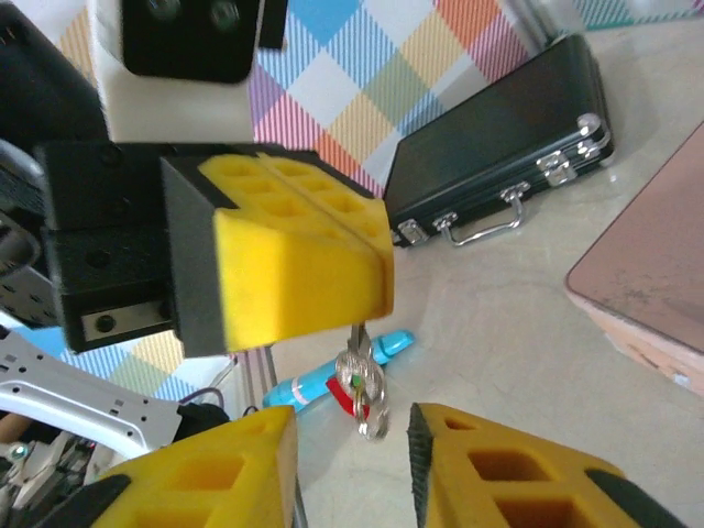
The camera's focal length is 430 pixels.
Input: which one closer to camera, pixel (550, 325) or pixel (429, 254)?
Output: Pixel (550, 325) is nearer the lens.
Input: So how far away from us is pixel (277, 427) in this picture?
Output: That's 7.8 cm.
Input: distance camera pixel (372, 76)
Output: Roughly 70.9 cm.
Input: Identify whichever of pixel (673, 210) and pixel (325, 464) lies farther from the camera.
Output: The farther one is pixel (325, 464).
